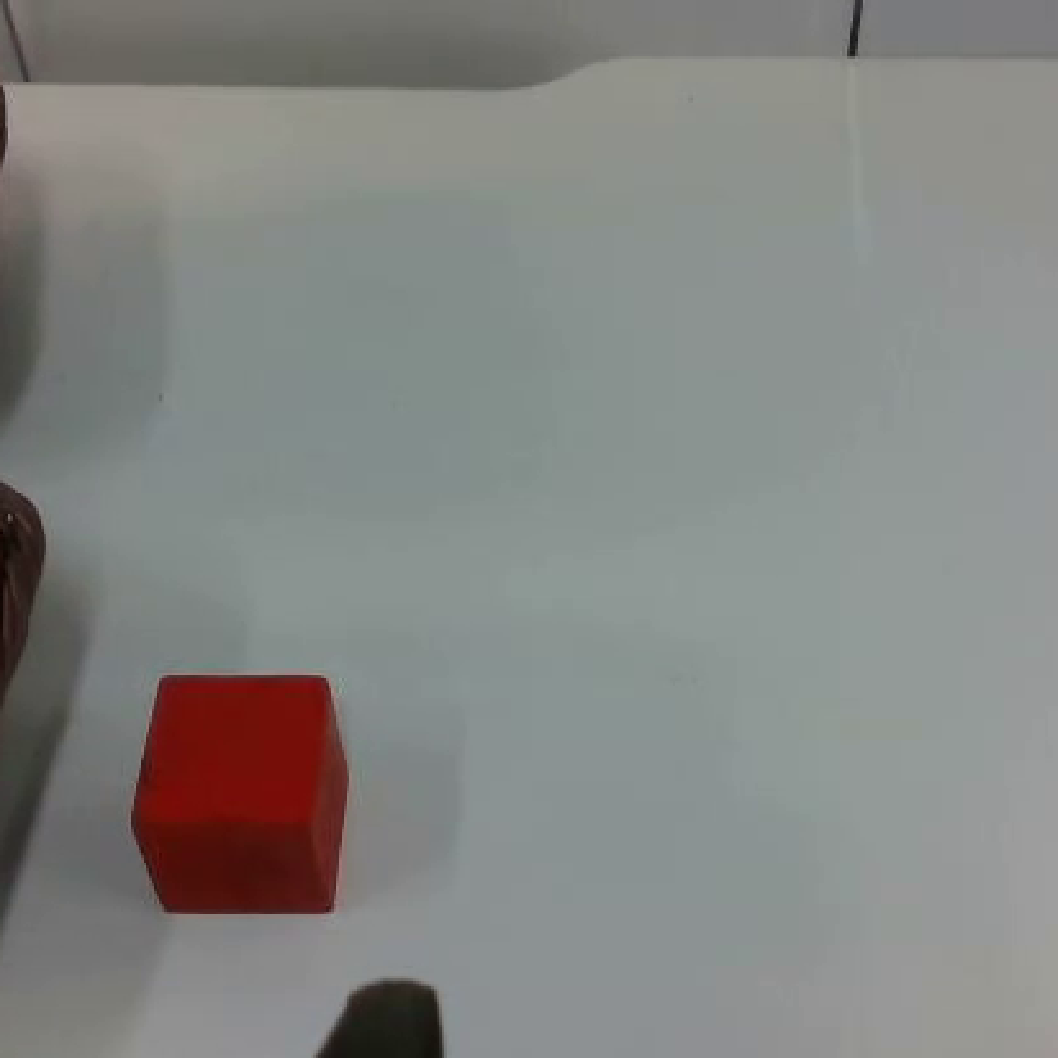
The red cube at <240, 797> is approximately 6cm in width.
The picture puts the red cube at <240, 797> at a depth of 41cm.
